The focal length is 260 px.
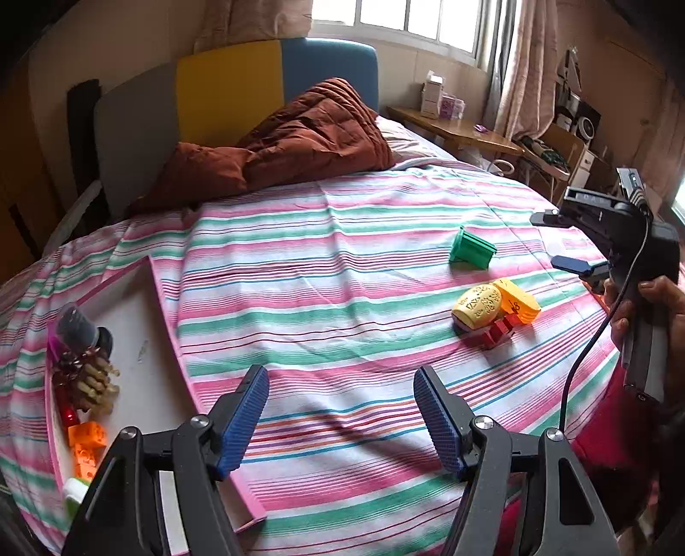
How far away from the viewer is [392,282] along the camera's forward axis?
30.1cm

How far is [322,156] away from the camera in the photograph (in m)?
0.410

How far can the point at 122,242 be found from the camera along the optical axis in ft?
1.057

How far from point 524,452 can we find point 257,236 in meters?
0.351

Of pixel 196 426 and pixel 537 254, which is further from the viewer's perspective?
pixel 537 254

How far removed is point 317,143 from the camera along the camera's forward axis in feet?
1.369

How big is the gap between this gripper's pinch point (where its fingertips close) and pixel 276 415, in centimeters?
9.5

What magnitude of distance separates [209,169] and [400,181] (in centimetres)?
34.9

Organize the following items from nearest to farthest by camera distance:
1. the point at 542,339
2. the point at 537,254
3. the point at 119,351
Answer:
1. the point at 119,351
2. the point at 542,339
3. the point at 537,254

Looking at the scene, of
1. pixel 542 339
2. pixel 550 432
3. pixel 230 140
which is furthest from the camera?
pixel 230 140

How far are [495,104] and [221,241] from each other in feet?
5.667

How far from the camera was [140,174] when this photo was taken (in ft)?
2.282

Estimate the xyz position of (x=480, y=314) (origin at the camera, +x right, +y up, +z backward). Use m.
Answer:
(0.140, -0.015, -0.244)

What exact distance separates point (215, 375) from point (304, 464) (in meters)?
0.106

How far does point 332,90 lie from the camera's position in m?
0.516

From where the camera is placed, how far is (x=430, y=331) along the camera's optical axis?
0.847ft

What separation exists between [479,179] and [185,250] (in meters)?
0.634

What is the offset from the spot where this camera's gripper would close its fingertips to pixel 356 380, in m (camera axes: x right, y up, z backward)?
(0.013, -0.033, -0.086)

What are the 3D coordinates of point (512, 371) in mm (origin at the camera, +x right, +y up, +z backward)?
(178, -74, -229)

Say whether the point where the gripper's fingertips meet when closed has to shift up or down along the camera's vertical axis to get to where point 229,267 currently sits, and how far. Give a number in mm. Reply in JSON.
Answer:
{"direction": "up", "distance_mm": 73}

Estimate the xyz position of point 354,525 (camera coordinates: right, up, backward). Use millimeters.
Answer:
(9, -158, -137)

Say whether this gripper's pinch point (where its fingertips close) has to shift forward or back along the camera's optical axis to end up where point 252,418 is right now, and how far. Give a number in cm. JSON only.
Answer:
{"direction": "back", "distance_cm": 3.7}

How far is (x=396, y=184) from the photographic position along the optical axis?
46.0 centimetres

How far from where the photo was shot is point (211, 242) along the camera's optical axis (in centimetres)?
31.9

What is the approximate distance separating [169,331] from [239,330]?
0.068m

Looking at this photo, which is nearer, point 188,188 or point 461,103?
point 188,188
